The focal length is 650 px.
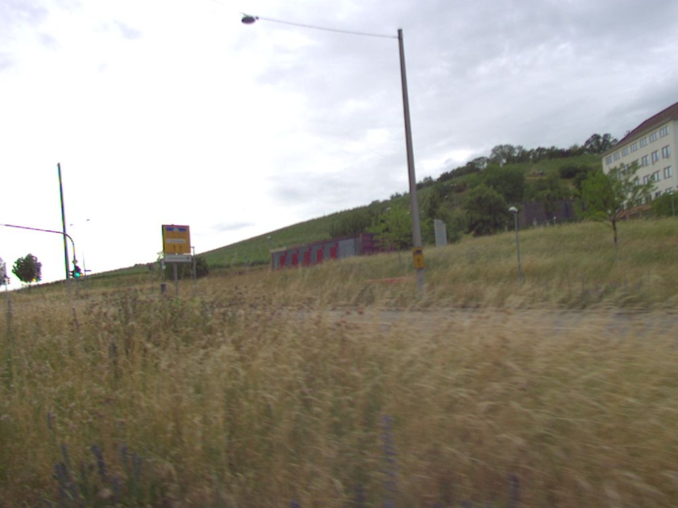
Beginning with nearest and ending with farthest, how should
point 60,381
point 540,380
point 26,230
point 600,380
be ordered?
point 600,380 → point 540,380 → point 60,381 → point 26,230

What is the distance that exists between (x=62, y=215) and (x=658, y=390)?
58.2 m

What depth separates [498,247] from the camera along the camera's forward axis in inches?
1704

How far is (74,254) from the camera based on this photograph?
171 ft

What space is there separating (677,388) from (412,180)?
24801 mm

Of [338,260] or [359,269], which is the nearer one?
[359,269]

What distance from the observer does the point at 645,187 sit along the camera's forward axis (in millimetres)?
30947

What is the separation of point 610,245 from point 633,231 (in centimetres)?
508

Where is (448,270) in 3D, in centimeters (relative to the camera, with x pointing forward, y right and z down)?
(3768, 641, 97)

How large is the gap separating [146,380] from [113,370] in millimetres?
1283

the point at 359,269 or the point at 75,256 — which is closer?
the point at 359,269

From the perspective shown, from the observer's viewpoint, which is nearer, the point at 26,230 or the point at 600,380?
the point at 600,380

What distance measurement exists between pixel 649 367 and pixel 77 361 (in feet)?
19.0

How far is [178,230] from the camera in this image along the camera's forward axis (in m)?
42.0

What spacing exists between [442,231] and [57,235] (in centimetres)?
3183

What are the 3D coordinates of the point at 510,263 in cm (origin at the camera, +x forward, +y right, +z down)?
(3557, 938, 54)

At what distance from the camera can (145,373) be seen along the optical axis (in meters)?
6.94

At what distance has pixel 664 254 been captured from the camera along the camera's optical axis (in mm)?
33253

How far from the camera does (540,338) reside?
500 centimetres

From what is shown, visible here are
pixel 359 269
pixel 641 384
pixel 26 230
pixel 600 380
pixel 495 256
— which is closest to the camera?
pixel 641 384

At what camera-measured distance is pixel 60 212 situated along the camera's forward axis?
56238 millimetres

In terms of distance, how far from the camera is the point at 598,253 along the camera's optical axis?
35.2 m

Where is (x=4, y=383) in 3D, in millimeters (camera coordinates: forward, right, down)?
(7191, -3712, 1400)
